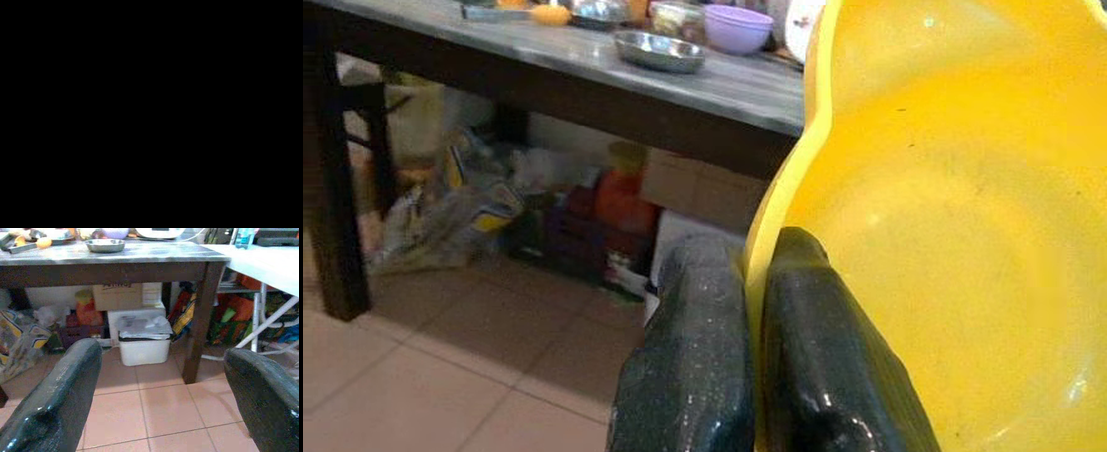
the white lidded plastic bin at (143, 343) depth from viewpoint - 1098 millimetres
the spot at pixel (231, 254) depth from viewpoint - 720 millimetres
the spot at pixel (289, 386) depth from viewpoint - 64 millimetres
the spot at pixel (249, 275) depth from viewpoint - 630 millimetres
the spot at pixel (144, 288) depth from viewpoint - 1225 millimetres
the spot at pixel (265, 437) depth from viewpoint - 70 millimetres
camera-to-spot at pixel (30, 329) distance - 1099 millimetres
